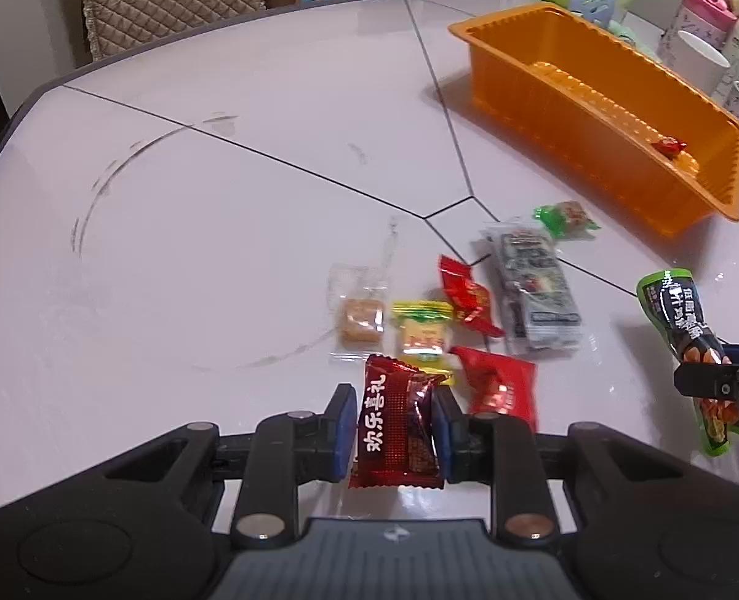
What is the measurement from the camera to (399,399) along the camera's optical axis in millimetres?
157

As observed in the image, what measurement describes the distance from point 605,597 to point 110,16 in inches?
43.75

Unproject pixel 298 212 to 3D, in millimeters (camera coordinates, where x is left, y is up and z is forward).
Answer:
(46, 56, 289)

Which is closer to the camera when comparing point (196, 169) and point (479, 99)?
point (196, 169)

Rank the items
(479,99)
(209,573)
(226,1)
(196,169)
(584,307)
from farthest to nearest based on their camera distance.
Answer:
(226,1) → (479,99) → (196,169) → (584,307) → (209,573)

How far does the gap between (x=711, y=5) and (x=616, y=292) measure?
1.727ft

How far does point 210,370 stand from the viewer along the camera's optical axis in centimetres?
22.7

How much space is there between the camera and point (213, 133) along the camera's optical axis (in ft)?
1.06

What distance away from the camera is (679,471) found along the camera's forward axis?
2.61 inches

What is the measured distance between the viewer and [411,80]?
388 mm

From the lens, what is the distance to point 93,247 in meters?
0.26

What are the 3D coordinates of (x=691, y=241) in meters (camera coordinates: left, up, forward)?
(-0.275, 0.048, 0.322)

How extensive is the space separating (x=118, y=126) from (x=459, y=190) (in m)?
0.28

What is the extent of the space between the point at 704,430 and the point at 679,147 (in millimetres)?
306

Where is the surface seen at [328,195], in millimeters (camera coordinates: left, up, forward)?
(27, 69, 299)

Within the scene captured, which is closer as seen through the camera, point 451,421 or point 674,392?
point 451,421

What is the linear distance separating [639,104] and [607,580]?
1.661ft

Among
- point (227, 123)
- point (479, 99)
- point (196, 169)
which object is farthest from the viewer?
point (479, 99)

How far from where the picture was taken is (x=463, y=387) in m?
0.24

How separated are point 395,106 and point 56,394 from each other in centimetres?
33.0

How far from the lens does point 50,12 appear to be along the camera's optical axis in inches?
31.36

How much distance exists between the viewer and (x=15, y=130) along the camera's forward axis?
31.6cm

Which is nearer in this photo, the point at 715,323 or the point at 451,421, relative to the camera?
the point at 451,421
